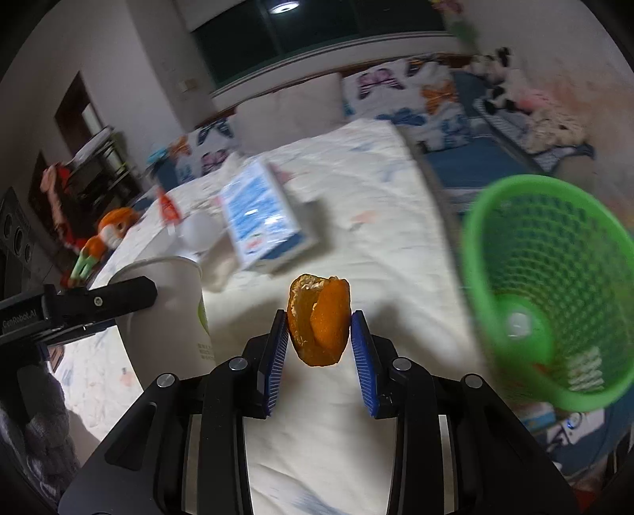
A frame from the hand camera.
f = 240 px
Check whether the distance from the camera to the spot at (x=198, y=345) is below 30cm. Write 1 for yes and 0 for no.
1
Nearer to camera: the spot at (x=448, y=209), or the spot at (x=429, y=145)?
The spot at (x=448, y=209).
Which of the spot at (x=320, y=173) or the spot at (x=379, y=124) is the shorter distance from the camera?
The spot at (x=320, y=173).
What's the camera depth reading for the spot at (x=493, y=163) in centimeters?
77.2cm.
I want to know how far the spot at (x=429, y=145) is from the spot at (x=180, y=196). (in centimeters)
101.4cm.
